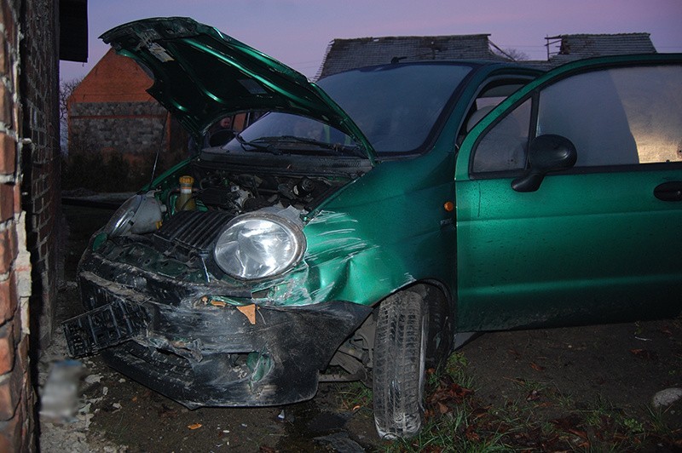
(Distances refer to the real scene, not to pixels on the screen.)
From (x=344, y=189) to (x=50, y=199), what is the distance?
2.66m

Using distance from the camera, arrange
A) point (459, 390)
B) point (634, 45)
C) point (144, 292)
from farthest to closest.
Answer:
point (634, 45)
point (459, 390)
point (144, 292)

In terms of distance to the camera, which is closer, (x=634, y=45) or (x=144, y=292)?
(x=144, y=292)

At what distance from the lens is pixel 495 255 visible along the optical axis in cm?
297

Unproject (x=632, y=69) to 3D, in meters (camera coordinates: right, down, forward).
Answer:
(1.67, -0.90, 3.29)

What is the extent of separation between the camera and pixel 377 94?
3.52 metres

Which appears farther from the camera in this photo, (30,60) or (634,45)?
(634,45)

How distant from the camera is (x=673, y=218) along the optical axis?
3.12 metres

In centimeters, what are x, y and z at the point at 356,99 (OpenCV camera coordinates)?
(10, -79, 356)

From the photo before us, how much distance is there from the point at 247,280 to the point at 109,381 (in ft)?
4.74

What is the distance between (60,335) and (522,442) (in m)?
2.94

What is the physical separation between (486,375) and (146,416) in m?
1.92

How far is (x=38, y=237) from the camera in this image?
3316mm

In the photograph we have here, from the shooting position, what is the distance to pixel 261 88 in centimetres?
309

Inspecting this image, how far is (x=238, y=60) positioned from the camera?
2691 mm

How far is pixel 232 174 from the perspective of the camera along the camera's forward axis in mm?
3324

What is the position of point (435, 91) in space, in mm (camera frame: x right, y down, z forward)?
(545, -781, 3338)

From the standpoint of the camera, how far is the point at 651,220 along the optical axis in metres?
3.10

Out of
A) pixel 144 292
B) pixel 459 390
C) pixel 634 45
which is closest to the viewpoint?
pixel 144 292

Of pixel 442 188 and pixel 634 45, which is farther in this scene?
pixel 634 45

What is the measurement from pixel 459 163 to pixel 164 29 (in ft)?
5.14

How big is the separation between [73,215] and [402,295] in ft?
25.9

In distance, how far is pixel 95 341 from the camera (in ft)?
8.73
